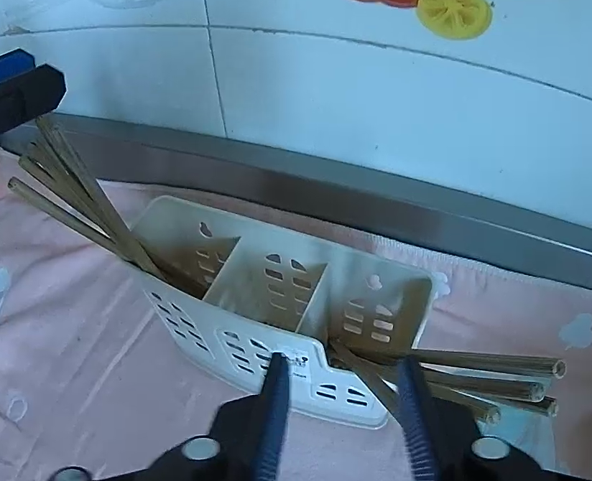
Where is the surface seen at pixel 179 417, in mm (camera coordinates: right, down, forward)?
(-99, 145, 337)

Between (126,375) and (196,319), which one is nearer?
(196,319)

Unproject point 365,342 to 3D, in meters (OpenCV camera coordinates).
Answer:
(0.049, 0.072, 0.306)

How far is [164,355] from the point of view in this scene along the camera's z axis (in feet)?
1.23

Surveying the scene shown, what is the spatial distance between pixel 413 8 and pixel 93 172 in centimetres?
37.7

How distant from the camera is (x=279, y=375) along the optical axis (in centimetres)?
11.1

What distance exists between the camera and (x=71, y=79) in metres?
0.40

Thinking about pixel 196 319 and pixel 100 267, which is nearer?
pixel 196 319

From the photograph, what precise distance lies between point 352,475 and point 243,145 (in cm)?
28.5

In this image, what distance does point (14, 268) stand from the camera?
1.455ft

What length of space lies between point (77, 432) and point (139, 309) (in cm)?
13.4

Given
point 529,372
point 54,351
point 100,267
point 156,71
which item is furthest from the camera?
point 100,267

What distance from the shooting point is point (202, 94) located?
1.171 feet

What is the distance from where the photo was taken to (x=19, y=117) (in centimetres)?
13.2

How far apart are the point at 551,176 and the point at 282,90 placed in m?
0.21

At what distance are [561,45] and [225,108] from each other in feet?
0.86

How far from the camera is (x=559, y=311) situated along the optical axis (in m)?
0.32

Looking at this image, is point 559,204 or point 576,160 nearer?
point 576,160

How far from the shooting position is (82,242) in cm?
45.8

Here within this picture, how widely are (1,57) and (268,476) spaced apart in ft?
0.63

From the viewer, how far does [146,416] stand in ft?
1.11

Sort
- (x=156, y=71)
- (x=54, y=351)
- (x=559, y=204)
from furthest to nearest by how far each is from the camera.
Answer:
(x=54, y=351) > (x=156, y=71) > (x=559, y=204)

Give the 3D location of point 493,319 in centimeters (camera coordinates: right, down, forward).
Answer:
(17.2, 6.9, 35.6)
